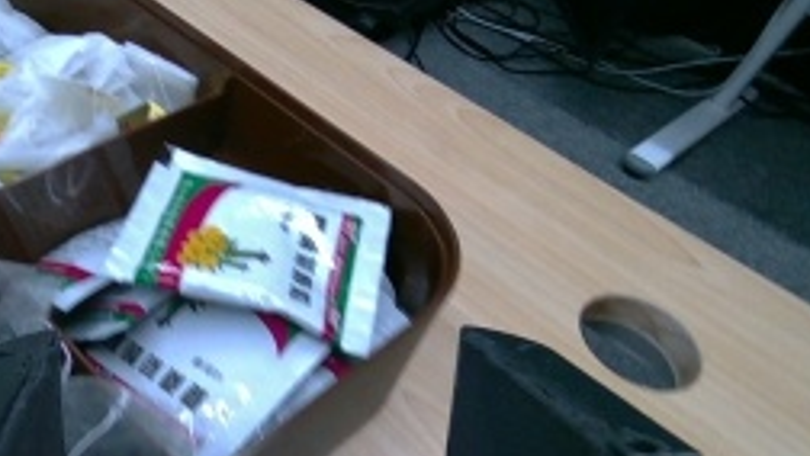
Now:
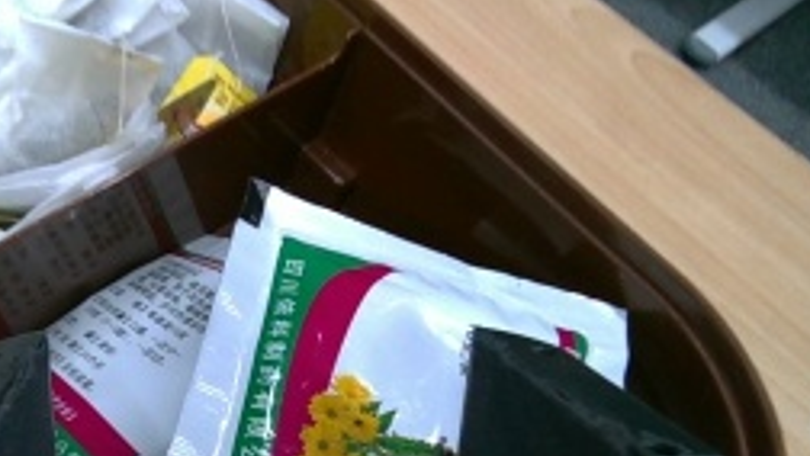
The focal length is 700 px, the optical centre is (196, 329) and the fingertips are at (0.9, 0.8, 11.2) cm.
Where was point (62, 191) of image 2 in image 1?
[57, 156]
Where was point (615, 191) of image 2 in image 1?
[435, 184]
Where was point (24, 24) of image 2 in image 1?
[38, 77]
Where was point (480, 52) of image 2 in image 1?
[349, 113]
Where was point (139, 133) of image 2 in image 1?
[102, 126]
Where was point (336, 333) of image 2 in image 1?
[206, 208]
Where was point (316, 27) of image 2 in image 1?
[213, 80]
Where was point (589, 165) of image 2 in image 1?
[421, 171]
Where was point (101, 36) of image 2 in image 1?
[81, 83]
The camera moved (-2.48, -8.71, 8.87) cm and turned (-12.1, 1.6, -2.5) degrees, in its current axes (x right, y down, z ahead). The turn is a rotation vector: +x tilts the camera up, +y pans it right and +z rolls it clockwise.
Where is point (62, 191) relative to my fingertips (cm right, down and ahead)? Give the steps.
Same point in image 1: (57, 156)
Lens distortion: small
Corrected for the turn = (57, 156) rotated by (12.1, -1.6, 2.5) degrees = (36, -21)
Parallax in y = -21 - 191 = -212 px
Pixels from centre = -21 - 329 = -350 px
Depth = (focal length * move down - pixels from centre * move ahead) / parallax = (700 * (-8.71) - (-350) * 8.87) / (-212) = (-6097 - (-3104.5)) / (-212) = -2992.5 / (-212) = 14.1 cm
Right of the camera = (x - centre x) * depth / focal length = (62 - 196) * 14.1 / 700 = -2.7 cm
Down from the camera = (y - centre y) * depth / focal length = (191 - 329) * 14.1 / 700 = -2.8 cm
Offset = (right, down, depth) - fingertips = (-2.7, -2.8, 14.1) - (0.9, 0.8, 11.2) = (-3.6, -3.6, 2.9) cm
If I closed now, would that point be between the fingertips? no
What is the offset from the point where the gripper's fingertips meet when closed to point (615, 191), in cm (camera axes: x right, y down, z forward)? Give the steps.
Same point in image 1: (435, 184)
Lens distortion: small
Corrected for the turn = (435, 184) rotated by (12.1, -1.6, 2.5) degrees = (439, 34)
Parallax in x = 439 - 615 = -176 px
Pixels from centre = 439 - 196 = 243 px
Depth = (focal length * move right - pixels from centre * move ahead) / parallax = (700 * (-2.48) - 243 * 8.87) / (-176) = (-1736 - 2155.41) / (-176) = -3891.41 / (-176) = 22.1 cm
Right of the camera = (x - centre x) * depth / focal length = (615 - 196) * 22.1 / 700 = 13.2 cm
Down from the camera = (y - centre y) * depth / focal length = (191 - 329) * 22.1 / 700 = -4.4 cm
Offset = (right, down, depth) - fingertips = (13.2, -4.4, 22.1) - (0.9, 0.8, 11.2) = (12.3, -5.2, 10.9) cm
If I closed now, would that point be between the fingertips? no
